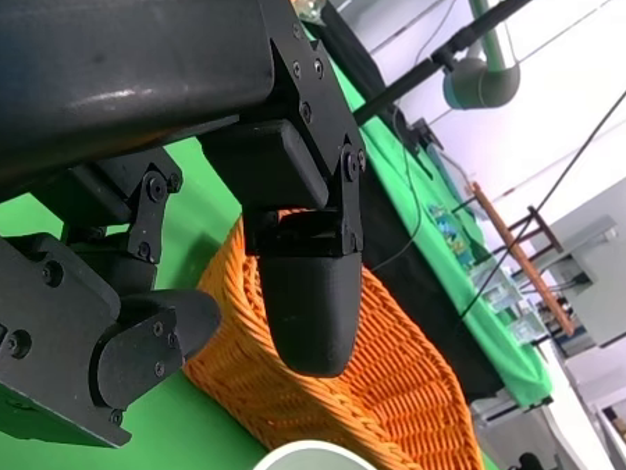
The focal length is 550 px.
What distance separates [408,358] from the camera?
52.4 centimetres

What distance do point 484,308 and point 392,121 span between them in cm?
47.2

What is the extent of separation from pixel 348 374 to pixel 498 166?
1.672 meters

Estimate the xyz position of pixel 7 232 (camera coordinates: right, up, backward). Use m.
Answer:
(-0.162, 0.001, -0.280)

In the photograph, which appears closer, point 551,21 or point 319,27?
point 319,27

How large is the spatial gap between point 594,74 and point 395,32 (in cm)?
69.8

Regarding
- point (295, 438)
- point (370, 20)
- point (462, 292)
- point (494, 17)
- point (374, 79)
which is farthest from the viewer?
point (370, 20)

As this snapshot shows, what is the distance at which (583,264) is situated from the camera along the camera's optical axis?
152.6 centimetres

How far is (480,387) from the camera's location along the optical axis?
104.4cm

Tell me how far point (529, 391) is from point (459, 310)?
0.717ft

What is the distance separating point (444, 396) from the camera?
0.510 meters

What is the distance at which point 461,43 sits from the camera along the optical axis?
2.606 feet

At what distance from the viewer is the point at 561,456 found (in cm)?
122.3

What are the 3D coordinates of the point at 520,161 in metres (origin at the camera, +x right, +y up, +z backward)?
(0.748, 0.263, -1.999)

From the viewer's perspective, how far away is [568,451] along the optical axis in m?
1.212

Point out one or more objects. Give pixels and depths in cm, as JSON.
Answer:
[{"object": "basket", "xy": [388, 403], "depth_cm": 51.1}]

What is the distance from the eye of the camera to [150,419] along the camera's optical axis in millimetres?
298

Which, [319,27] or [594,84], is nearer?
[319,27]
